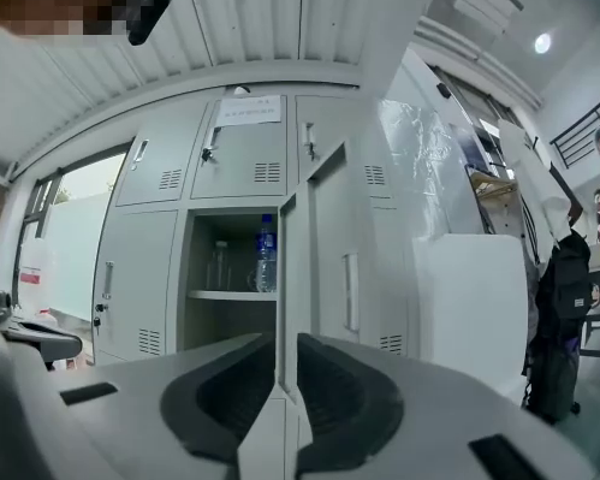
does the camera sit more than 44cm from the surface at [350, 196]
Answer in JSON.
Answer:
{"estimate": false}
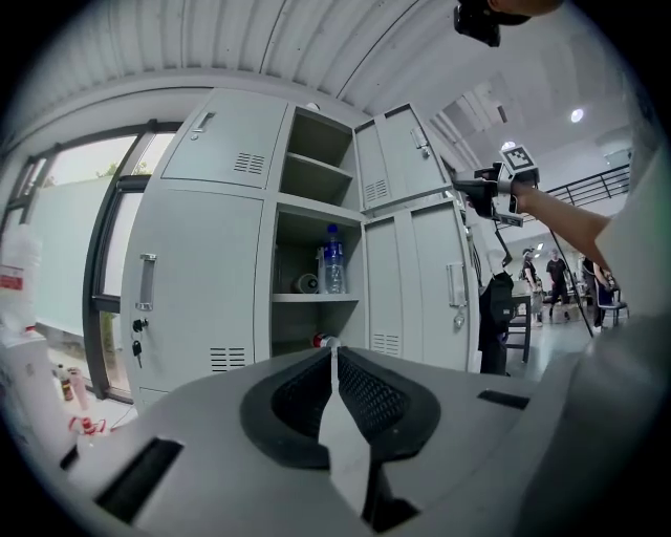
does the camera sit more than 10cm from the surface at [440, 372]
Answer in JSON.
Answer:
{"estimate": false}
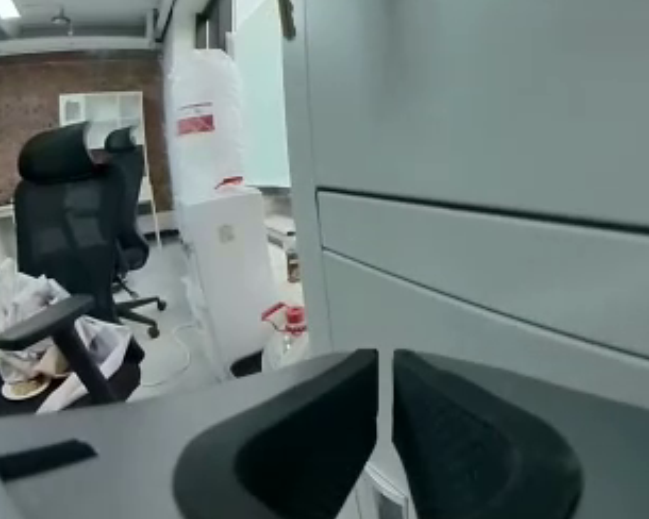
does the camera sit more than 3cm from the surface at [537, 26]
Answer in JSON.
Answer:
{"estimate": true}
